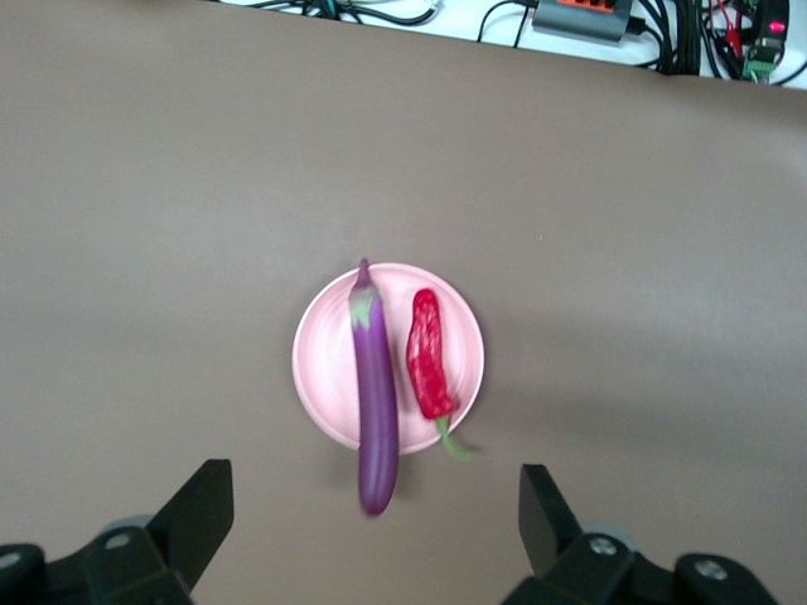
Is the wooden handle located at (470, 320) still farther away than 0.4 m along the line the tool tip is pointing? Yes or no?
I can't see the wooden handle here.
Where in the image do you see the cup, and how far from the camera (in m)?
I can't see the cup here.
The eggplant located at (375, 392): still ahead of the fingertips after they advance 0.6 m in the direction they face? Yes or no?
No.
